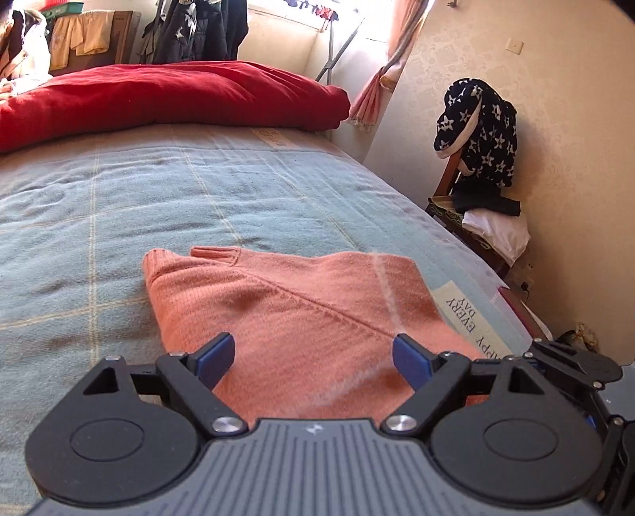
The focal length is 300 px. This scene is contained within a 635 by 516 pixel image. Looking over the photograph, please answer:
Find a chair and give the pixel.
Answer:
(459, 229)

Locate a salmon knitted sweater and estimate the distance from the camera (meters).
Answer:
[302, 314], 0.199 meters

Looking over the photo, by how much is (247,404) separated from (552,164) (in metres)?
1.479

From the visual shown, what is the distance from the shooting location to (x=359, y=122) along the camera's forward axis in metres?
1.819

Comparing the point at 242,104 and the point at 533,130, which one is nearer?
the point at 242,104

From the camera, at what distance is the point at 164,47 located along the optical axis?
889mm

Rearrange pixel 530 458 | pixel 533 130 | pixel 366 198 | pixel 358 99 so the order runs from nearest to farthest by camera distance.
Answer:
pixel 530 458, pixel 366 198, pixel 533 130, pixel 358 99

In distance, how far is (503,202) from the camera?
0.921 metres

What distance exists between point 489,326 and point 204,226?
391mm

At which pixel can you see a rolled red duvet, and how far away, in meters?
(167, 95), 0.479 meters

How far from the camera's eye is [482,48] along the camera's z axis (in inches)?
40.60

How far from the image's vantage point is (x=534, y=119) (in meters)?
0.962

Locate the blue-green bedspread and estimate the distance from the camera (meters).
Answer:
[159, 199], 0.330 meters

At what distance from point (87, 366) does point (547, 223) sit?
1539 mm

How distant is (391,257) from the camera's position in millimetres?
288

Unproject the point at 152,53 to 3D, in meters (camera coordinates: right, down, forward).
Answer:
(-0.888, -1.175, 1.121)

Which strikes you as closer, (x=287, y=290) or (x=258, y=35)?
(x=287, y=290)

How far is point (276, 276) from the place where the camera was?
0.231 m

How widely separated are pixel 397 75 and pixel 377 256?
1728mm

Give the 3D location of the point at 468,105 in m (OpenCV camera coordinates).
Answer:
(0.565, -0.595, 0.864)

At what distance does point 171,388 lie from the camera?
7.2cm
